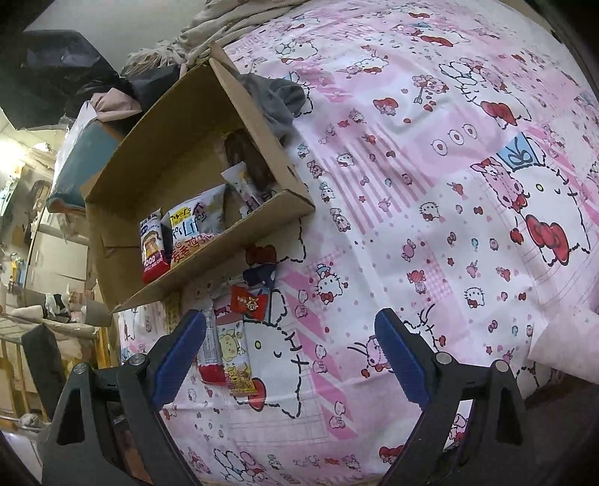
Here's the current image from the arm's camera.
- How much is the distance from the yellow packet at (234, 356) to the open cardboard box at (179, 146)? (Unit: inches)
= 11.0
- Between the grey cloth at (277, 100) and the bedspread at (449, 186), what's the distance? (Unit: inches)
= 9.3
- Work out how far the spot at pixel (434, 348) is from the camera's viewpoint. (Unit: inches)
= 5.7
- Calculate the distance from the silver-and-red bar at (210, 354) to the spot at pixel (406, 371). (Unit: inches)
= 8.6
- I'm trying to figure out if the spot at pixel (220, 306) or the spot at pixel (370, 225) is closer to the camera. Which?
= spot at pixel (370, 225)
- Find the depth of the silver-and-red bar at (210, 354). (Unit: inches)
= 9.0
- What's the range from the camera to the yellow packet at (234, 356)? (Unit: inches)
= 8.7
